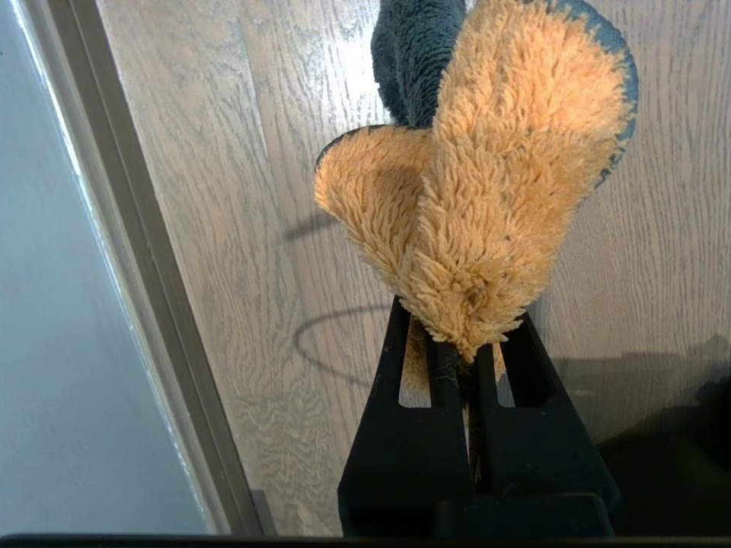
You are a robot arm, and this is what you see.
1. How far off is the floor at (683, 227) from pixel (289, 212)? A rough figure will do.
37 centimetres.
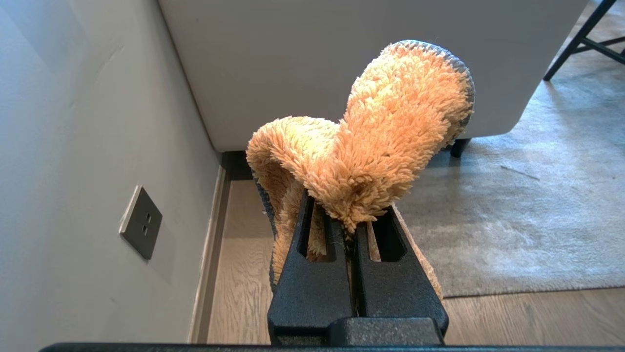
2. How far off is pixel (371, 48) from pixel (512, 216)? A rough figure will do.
62 centimetres.
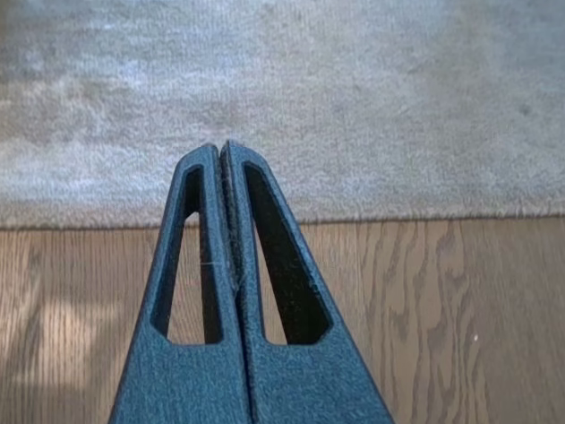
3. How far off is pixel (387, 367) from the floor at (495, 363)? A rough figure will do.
12 centimetres.
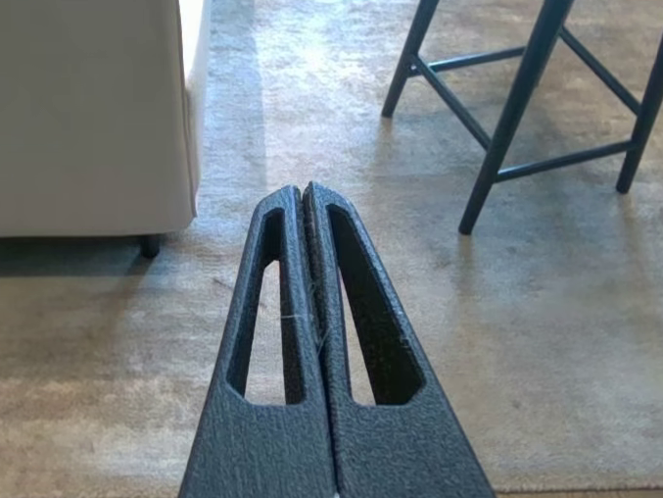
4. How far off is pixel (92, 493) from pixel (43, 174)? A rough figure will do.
48 centimetres.
